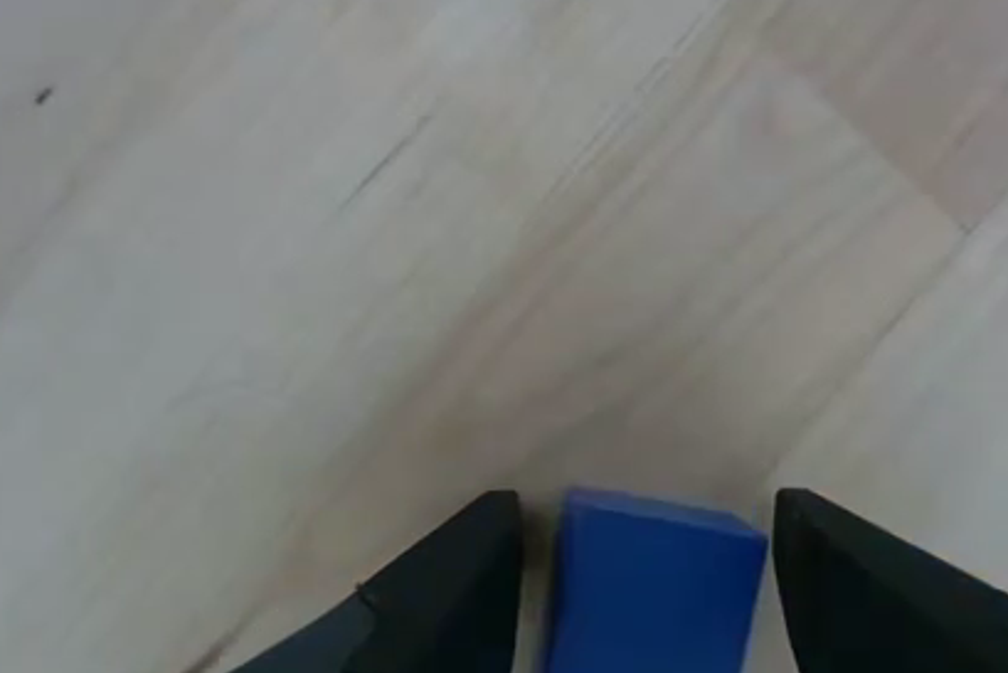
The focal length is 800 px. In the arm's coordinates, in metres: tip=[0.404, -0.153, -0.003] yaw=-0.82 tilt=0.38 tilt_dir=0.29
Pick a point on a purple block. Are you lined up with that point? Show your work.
Purple block: at (639, 656)
Going straight down, the gripper lands at: (635, 528)
Gap right in the picture: about -0.001 m
Gap up in the picture: about -0.016 m
Picture right, in the arm's axes = (cos(yaw), sin(yaw)) = (cos(-0.82), sin(-0.82)) = (0.682, -0.731)
Picture up, in the arm's axes = (-sin(yaw), cos(yaw)) = (0.731, 0.682)
Move = gap right * picture right + gap up * picture up = -0.001 * (0.682, -0.731) + (-0.016) * (0.731, 0.682) = (-0.012, -0.010) m
Target = tip + move = (0.404, -0.153) + (-0.012, -0.010) = (0.392, -0.163) m
Distance to move = sqrt((-0.012)^2 + (-0.010)^2) = 0.016 m
Lined up (within 0.02 m)? 0.016 < 0.02, so yes
